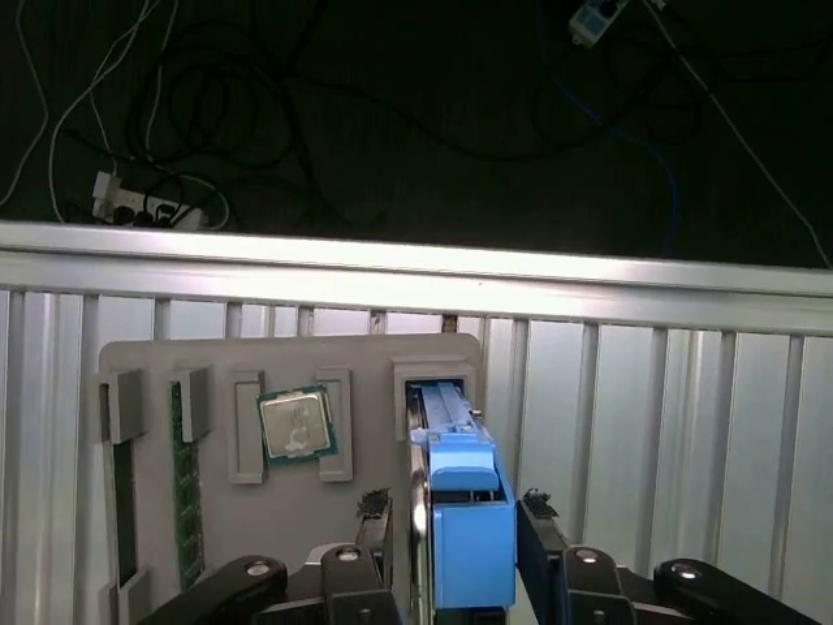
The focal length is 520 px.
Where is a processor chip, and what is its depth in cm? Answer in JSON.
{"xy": [296, 425], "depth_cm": 26.6}
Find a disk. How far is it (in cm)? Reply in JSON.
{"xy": [469, 547], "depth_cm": 13.0}
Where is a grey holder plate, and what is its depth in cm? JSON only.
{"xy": [158, 360], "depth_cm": 27.2}
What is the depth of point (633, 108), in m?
1.092
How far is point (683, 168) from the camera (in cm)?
110.3
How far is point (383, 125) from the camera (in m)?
1.080
